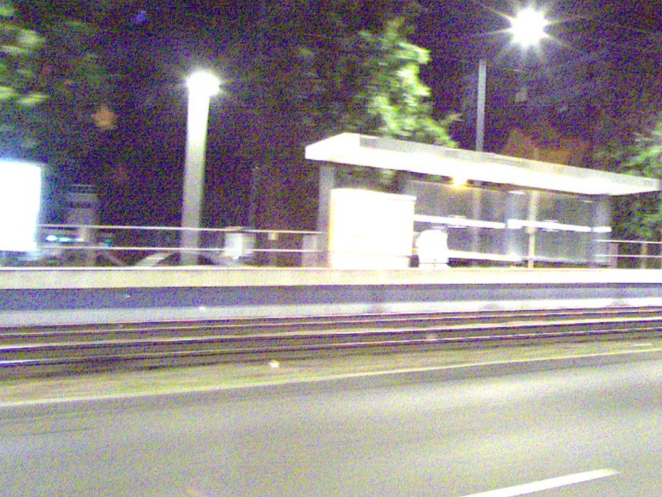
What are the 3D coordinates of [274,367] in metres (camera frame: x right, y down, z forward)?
(-0.64, 1.31, 8.47)

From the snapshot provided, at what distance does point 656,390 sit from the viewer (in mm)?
7216

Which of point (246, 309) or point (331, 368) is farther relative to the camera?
point (246, 309)

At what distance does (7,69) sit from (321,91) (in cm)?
1225

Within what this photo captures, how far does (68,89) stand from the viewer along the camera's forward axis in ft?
83.4

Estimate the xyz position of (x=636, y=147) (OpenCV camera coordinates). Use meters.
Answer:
(16.24, -5.17, 38.14)

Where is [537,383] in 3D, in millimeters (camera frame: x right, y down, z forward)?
(2156, 1350, 7555)

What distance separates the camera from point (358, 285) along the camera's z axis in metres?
17.9

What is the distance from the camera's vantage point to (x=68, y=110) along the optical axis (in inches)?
1147

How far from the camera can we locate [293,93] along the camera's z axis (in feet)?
92.8

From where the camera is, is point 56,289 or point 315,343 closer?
point 315,343

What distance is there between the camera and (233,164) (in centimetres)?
4967

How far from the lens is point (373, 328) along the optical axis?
12421mm

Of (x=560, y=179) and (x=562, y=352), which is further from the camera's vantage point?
(x=560, y=179)

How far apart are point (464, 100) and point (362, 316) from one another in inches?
2643

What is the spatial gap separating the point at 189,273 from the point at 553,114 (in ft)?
209

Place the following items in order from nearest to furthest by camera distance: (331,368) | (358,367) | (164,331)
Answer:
(358,367) < (331,368) < (164,331)

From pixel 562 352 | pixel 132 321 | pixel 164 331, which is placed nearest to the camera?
pixel 562 352

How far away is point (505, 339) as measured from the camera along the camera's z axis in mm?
11629

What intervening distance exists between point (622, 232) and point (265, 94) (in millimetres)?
24380

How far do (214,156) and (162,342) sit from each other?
40.9m

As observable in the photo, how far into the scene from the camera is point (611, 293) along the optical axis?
21.7m

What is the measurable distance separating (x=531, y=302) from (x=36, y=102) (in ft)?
65.6
